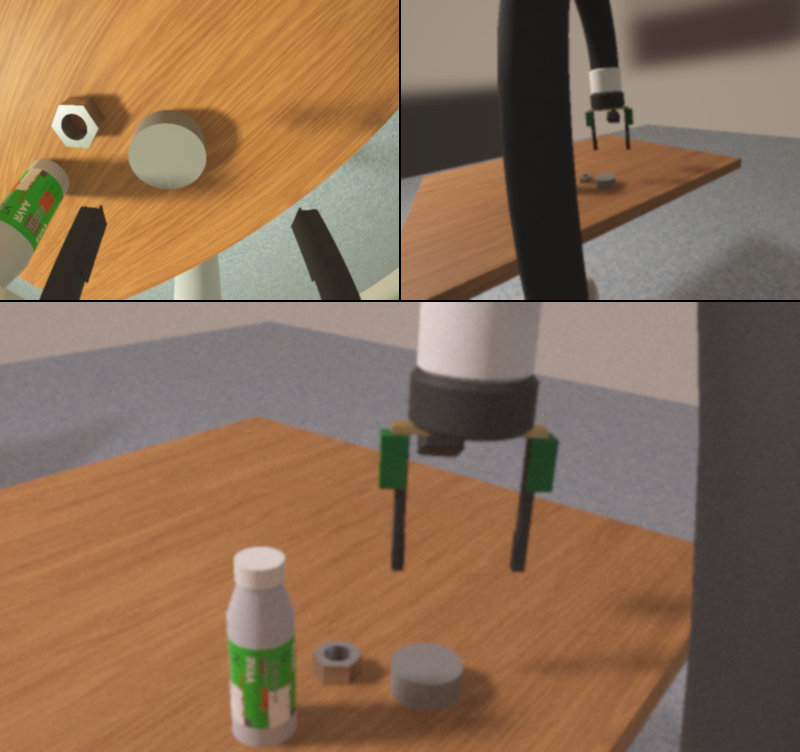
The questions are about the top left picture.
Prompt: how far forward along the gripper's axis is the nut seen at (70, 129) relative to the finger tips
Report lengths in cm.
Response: Close to 8.3 cm.

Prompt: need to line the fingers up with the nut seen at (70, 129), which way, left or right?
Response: Left.

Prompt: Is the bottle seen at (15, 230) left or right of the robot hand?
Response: I'd say left.

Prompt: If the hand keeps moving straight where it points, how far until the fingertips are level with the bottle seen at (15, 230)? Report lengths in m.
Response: Something like 0.015 m.

